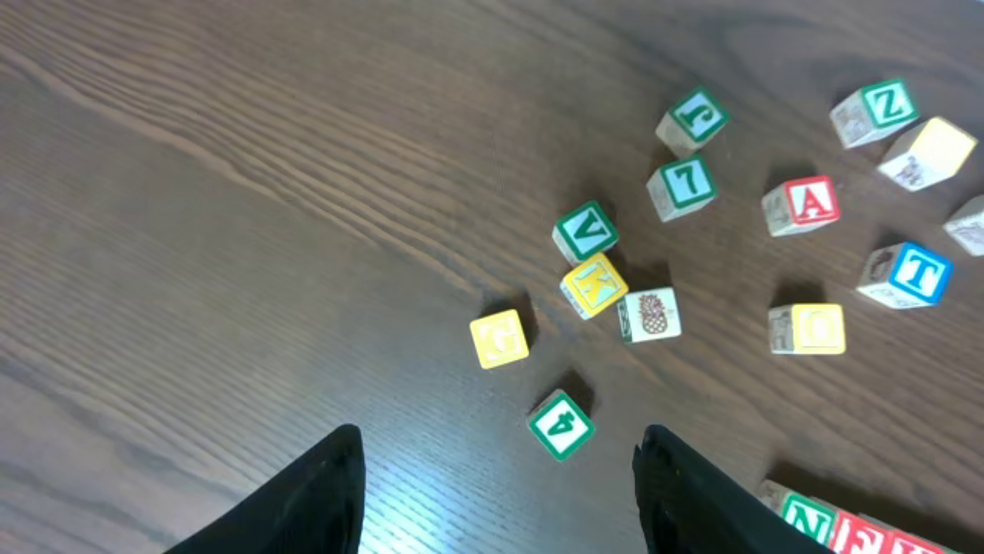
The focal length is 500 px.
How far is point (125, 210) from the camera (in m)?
0.359
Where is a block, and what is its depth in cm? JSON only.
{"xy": [927, 154], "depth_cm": 31.2}
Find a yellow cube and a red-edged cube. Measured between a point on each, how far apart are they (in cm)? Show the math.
Yellow cube: pixel (592, 285), depth ≈ 30.8 cm
Red-edged cube: pixel (801, 206), depth ≈ 31.0 cm
Offset across the image ≈ 14.0 cm
Depth offset = 31.0 - 30.8 = 0.2 cm
Distance = sqrt(offset across the image^2 + depth offset^2) = sqrt(14.0^2 + 0.2^2) = 14.0 cm
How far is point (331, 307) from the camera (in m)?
0.342
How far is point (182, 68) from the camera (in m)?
0.375
